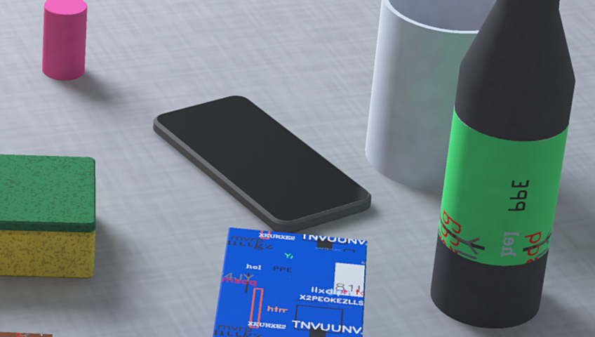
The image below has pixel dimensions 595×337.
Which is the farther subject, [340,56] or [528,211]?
[340,56]

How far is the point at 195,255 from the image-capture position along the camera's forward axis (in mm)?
1299

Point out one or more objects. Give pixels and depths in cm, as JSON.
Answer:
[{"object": "cylinder", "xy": [64, 38], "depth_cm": 144.5}]

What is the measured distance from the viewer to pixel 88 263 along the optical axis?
1.263 m

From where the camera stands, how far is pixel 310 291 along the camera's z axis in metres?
1.155

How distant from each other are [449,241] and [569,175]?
184 millimetres

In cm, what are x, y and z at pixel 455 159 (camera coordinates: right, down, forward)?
(8.2, -0.5, 122.8)

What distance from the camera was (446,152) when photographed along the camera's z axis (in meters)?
1.367

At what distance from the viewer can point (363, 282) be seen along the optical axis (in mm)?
1166

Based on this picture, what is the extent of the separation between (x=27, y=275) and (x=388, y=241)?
206 mm

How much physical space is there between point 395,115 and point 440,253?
0.435ft

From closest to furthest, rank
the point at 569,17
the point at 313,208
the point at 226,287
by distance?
the point at 226,287 → the point at 313,208 → the point at 569,17

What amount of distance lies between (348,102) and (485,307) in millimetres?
252

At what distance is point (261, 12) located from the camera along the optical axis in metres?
1.565

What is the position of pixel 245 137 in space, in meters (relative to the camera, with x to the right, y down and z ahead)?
(-0.031, -0.018, 1.400)

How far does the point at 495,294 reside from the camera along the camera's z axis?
1249 millimetres

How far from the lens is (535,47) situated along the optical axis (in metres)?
1.186

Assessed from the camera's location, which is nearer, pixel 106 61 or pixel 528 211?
pixel 528 211
